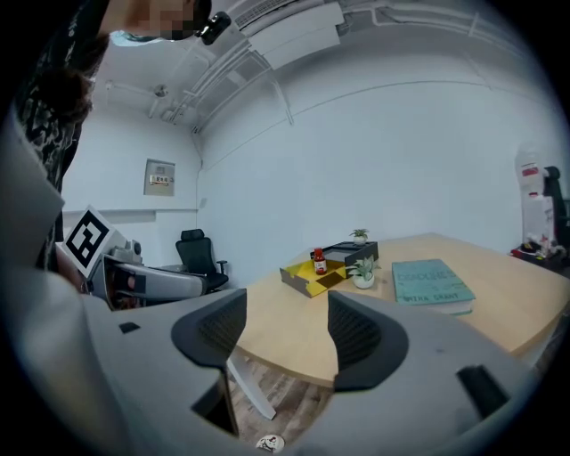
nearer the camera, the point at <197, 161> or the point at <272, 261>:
The point at <272, 261>.
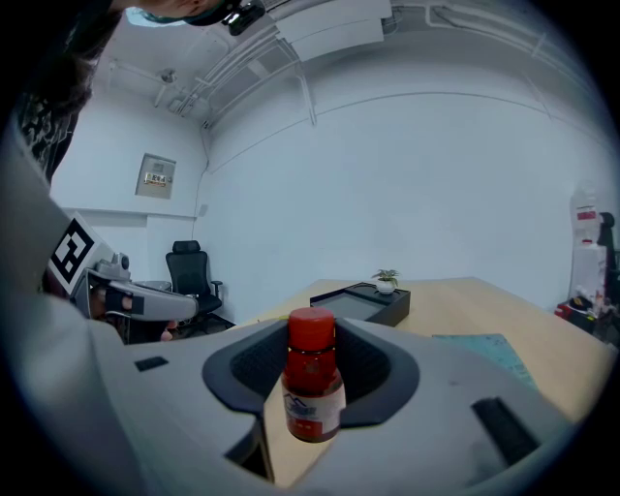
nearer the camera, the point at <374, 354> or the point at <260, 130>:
The point at <374, 354>.
